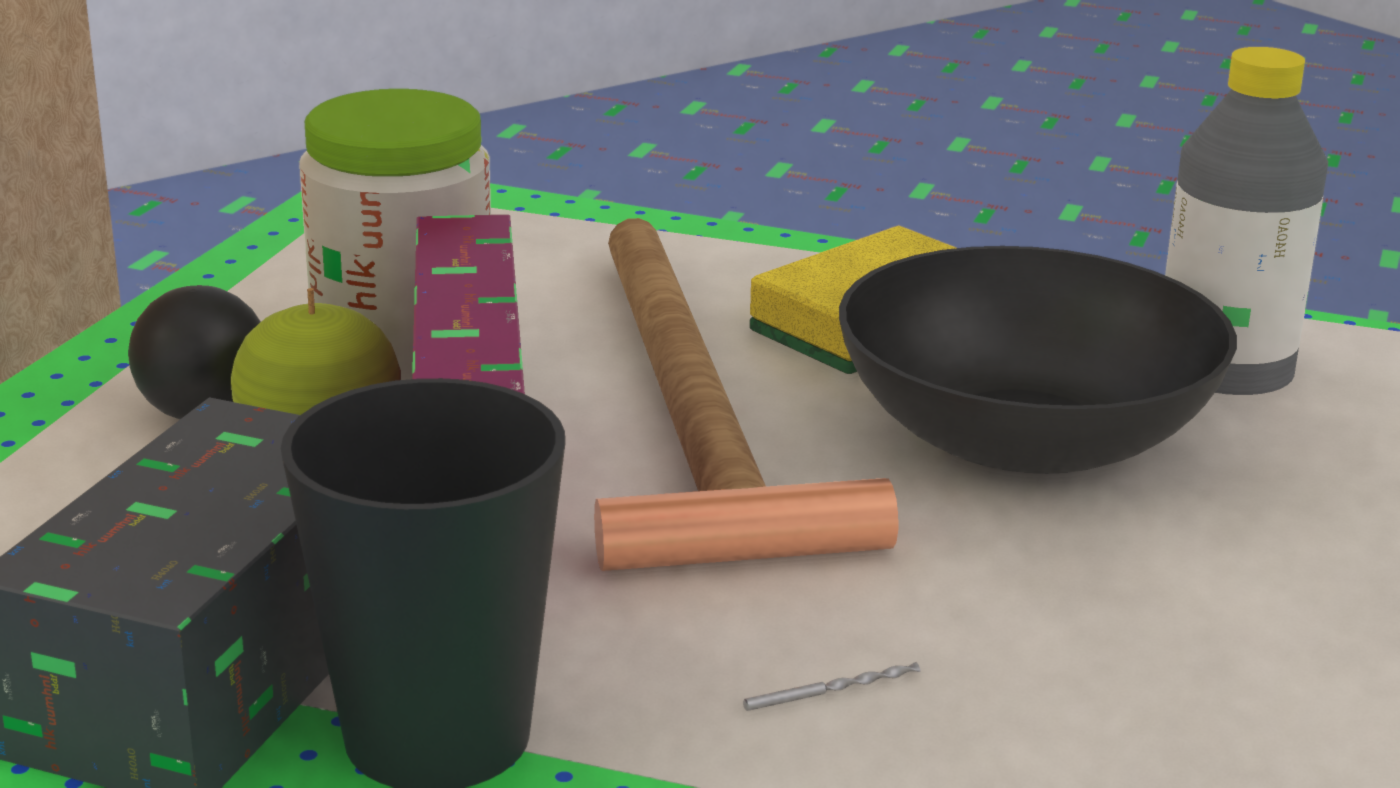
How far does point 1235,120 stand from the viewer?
0.879 m

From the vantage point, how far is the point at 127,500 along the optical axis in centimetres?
67.9

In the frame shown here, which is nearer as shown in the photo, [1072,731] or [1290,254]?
[1072,731]

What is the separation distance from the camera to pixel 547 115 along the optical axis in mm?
4009

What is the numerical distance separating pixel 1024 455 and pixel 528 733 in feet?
0.792

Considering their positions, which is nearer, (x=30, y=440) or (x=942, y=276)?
(x=30, y=440)

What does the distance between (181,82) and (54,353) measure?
2808 millimetres

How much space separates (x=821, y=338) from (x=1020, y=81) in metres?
3.429

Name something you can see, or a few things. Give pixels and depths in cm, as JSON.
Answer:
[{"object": "cup", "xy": [429, 572], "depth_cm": 60.6}, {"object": "ball", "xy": [188, 347], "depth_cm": 84.0}]

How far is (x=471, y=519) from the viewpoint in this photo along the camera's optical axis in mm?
600

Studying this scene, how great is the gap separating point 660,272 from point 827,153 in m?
2.921

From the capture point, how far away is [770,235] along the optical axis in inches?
42.27

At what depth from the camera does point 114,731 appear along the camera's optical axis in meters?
0.639

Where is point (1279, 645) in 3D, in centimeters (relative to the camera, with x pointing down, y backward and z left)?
(8.8, -73.7, -20.4)

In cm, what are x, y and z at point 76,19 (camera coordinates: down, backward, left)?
(-21.2, -118.7, 35.3)

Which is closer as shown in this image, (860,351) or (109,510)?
(109,510)

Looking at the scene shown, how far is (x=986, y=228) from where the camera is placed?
11.570 feet

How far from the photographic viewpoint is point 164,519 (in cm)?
66.8
